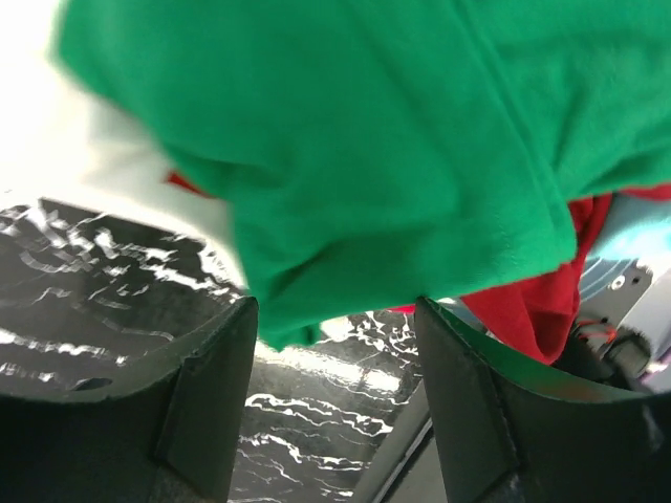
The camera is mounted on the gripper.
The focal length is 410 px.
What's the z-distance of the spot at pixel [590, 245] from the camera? That's 8.9 inches.
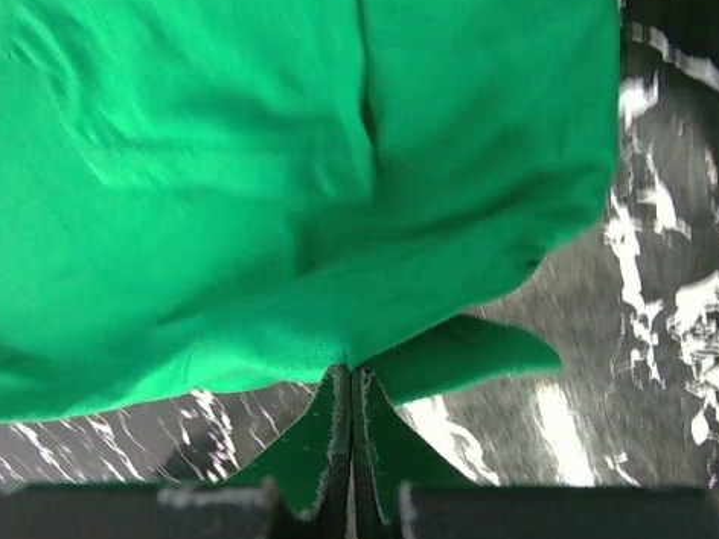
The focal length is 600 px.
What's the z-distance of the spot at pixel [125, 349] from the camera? That's 14.9 inches.
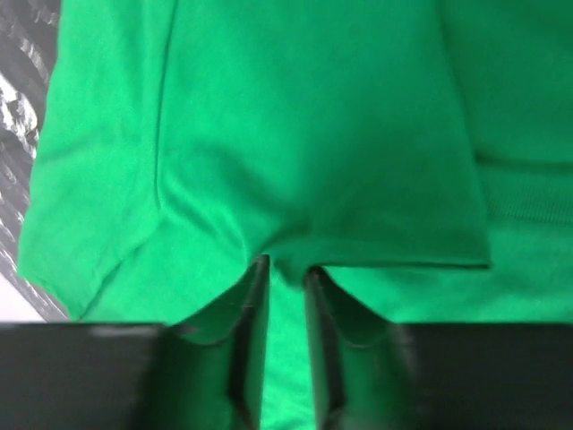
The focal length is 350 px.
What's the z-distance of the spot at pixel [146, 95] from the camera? That's 6.7 inches.
